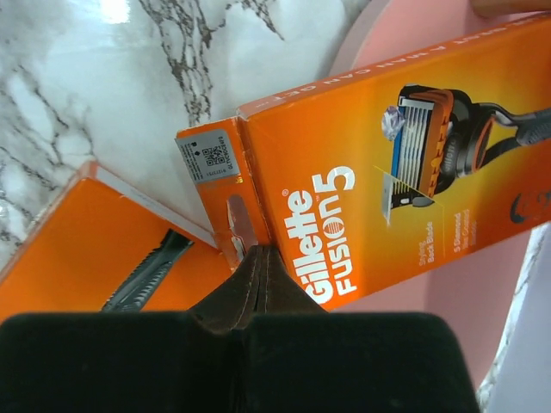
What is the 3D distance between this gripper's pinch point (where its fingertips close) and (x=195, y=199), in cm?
4.5

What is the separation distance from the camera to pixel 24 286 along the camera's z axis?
0.12m

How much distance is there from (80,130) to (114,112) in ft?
0.05

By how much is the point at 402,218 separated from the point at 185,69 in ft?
0.37

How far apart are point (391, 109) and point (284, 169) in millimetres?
44

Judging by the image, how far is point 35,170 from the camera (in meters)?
0.13

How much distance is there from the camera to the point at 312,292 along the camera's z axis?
0.15 m

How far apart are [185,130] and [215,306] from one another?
67mm

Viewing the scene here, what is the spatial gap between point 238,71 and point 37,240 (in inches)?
4.14

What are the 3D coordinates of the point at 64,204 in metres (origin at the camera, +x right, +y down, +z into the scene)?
(-0.077, -0.001, 0.121)

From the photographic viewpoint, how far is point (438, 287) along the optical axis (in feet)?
0.77

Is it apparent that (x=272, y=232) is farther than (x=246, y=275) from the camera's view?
Yes

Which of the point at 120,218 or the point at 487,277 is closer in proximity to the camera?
the point at 120,218

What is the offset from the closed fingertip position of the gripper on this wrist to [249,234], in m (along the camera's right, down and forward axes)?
(-0.006, -0.009, -0.008)

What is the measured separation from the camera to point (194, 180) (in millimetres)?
129

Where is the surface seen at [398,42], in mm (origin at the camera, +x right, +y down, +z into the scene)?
(52, -72, 146)

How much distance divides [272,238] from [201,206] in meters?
0.05

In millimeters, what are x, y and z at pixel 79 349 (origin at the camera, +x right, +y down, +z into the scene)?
(-19, 13, 32)

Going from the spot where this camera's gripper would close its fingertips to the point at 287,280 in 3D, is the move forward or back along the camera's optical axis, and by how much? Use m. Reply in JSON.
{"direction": "back", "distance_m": 0.049}

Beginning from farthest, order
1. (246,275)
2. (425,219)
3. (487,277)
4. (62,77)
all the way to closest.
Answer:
(487,277)
(425,219)
(62,77)
(246,275)

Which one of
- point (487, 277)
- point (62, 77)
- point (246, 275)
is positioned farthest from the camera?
point (487, 277)

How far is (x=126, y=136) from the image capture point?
0.14m

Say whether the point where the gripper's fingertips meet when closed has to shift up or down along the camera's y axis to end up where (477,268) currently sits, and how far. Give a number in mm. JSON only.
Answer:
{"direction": "down", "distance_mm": 24}

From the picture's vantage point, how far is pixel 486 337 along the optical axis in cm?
29.5

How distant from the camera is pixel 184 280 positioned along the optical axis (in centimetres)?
15.2

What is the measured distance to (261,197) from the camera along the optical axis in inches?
5.10
